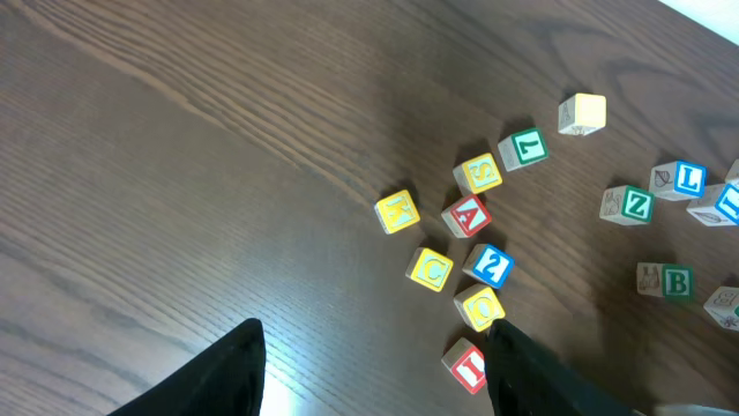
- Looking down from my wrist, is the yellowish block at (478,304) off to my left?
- no
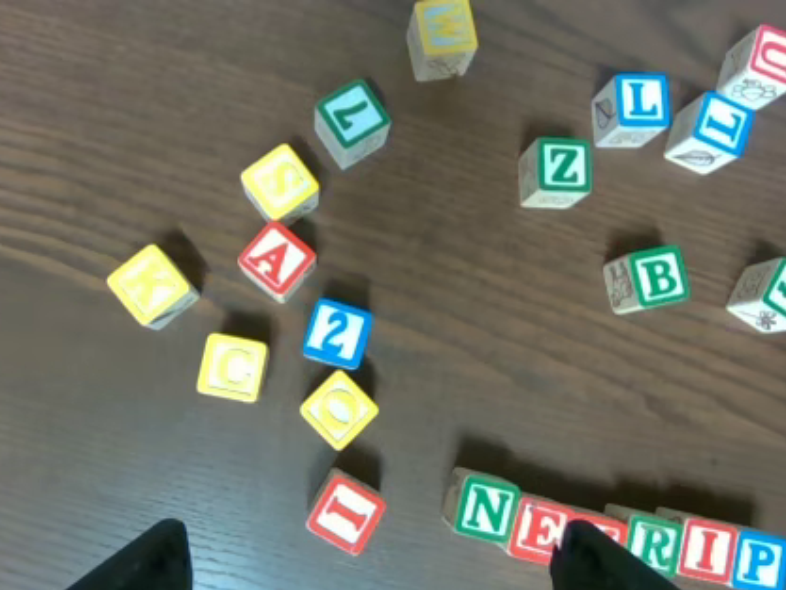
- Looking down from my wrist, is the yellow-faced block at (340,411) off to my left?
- yes
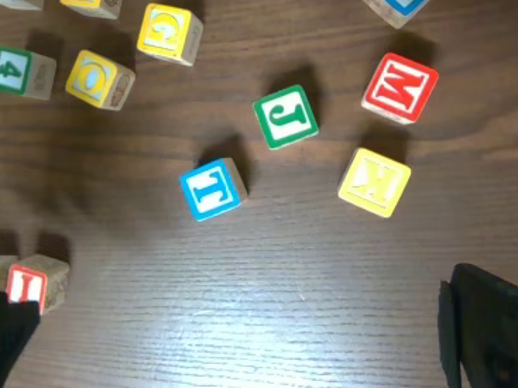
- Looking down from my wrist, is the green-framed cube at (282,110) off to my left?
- no
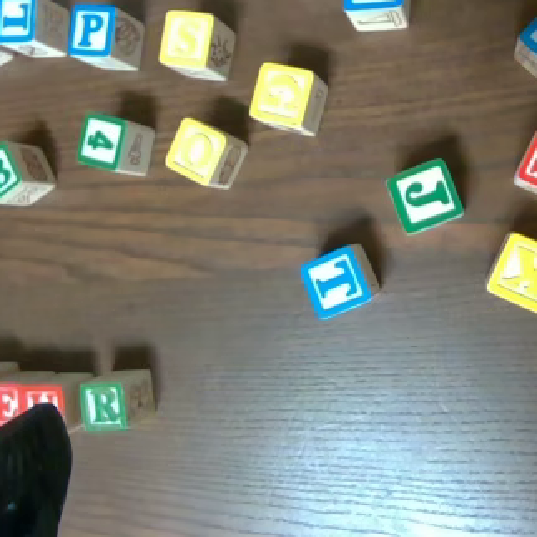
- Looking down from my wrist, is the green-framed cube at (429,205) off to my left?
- no
